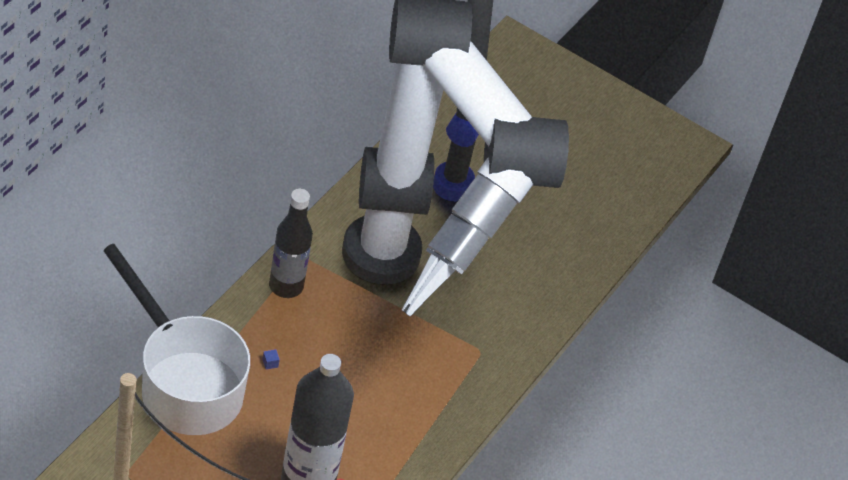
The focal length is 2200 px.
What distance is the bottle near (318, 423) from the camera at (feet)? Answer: Around 10.9 feet.
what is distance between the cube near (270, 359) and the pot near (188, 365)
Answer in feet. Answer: Around 0.4 feet.
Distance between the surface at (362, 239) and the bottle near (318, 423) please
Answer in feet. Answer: Around 1.8 feet.
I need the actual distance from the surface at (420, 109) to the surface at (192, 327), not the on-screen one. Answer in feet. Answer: Around 1.7 feet.
